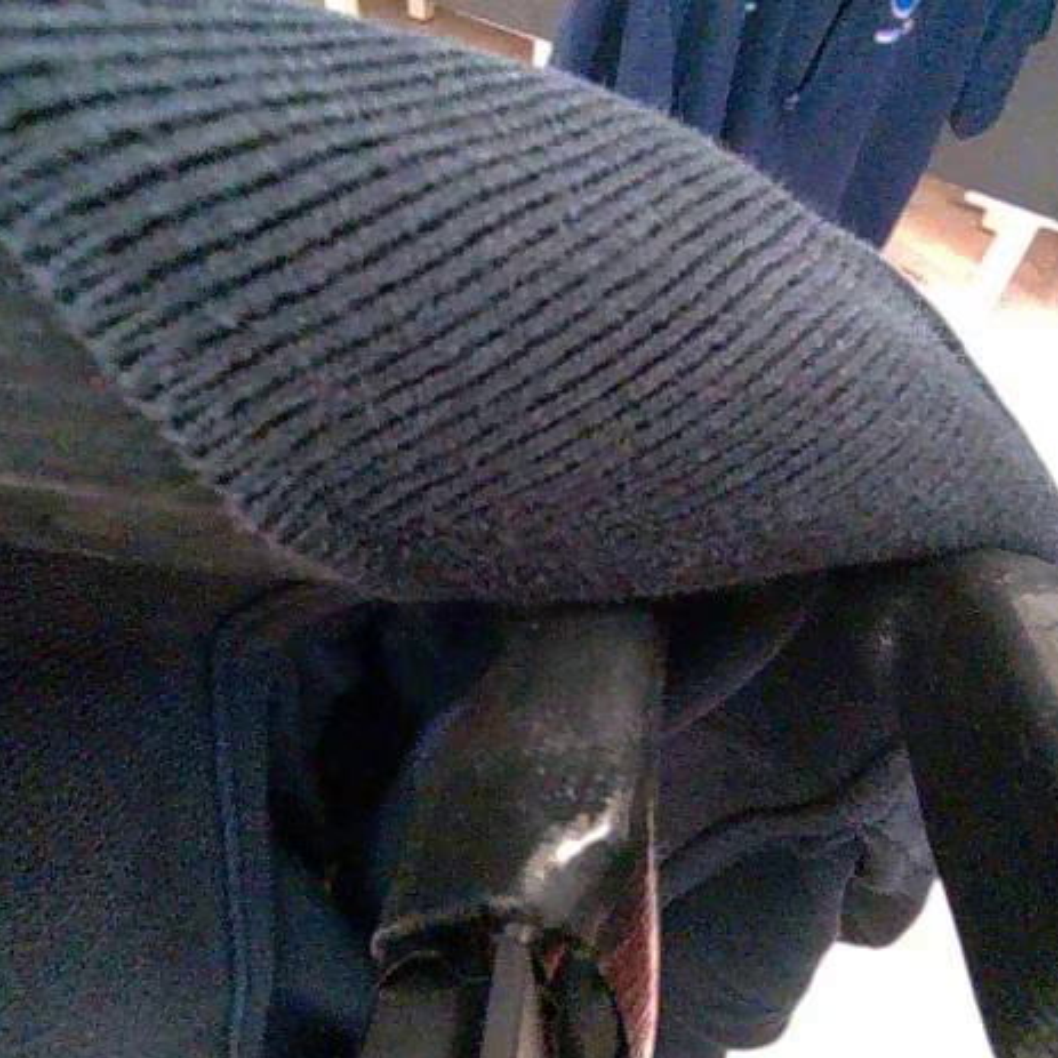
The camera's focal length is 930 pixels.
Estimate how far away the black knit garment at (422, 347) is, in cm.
6.4
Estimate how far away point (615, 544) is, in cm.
6.5
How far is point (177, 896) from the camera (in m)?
0.112
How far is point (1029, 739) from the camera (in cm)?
6.3
